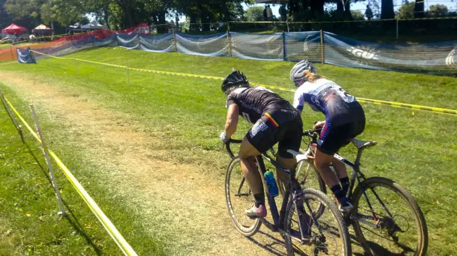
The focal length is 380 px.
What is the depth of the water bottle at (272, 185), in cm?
431.2
